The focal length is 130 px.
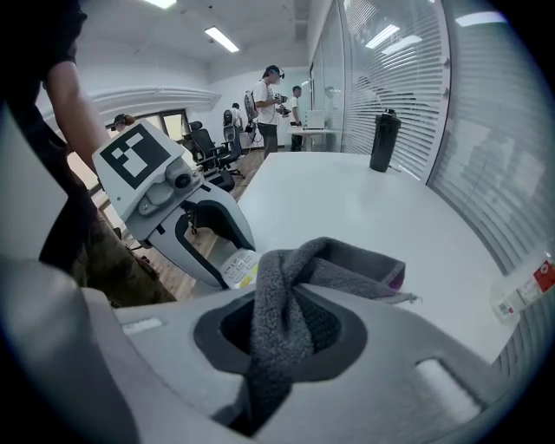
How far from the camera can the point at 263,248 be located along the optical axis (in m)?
0.18

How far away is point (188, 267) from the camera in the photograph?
0.11 metres

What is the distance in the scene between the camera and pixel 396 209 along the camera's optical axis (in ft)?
0.74

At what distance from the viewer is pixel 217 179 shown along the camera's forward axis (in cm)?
110.7

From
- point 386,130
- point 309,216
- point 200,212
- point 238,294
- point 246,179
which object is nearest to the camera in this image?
point 238,294

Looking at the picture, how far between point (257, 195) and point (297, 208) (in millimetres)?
104

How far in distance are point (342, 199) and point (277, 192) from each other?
0.14 m

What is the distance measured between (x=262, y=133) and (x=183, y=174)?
86.13 inches

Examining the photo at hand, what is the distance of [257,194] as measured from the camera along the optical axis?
0.30 m

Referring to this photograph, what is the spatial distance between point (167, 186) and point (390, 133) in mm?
545

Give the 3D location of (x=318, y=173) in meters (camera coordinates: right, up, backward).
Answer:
(0.118, 0.136, -0.374)

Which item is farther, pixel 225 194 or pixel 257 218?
pixel 257 218

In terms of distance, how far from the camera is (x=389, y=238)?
176 mm

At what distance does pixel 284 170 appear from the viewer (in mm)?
411

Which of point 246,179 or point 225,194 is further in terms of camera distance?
point 246,179

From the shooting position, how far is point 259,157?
3629mm

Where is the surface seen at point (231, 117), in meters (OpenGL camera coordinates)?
(-1.260, 2.688, -2.850)

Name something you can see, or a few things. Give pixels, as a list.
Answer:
- cloth (286, 294)
